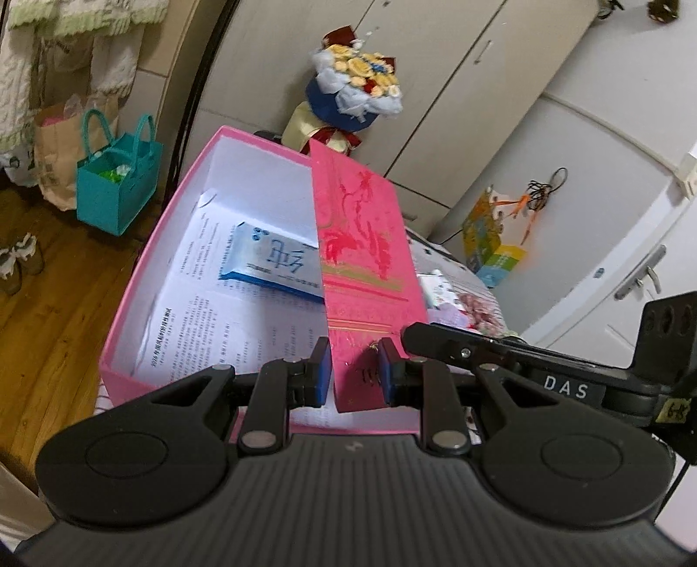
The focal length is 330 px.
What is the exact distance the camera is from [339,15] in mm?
742

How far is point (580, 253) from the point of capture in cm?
73.3

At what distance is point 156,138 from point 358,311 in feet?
4.103

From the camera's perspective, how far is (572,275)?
74.0 centimetres

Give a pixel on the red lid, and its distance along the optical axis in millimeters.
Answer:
(366, 271), 194 millimeters

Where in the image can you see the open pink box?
(131, 332)

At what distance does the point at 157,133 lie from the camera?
101.3 centimetres

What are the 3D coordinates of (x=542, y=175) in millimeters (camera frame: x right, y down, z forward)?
(650, -321, 939)

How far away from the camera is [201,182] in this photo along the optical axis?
0.326m

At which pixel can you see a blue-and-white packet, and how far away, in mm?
(275, 264), 348 mm

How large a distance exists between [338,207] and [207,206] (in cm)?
24.3

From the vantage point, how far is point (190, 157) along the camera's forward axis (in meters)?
1.004

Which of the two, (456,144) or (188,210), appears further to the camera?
(456,144)

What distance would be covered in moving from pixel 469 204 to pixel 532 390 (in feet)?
4.272

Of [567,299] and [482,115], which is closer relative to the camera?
[567,299]

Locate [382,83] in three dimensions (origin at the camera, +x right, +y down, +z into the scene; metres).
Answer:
(0.076, -0.462, 0.712)

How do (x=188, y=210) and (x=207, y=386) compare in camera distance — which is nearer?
(x=207, y=386)

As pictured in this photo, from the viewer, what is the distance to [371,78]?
695 mm

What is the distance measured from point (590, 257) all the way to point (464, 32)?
2.594 feet

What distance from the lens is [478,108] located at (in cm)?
100.9
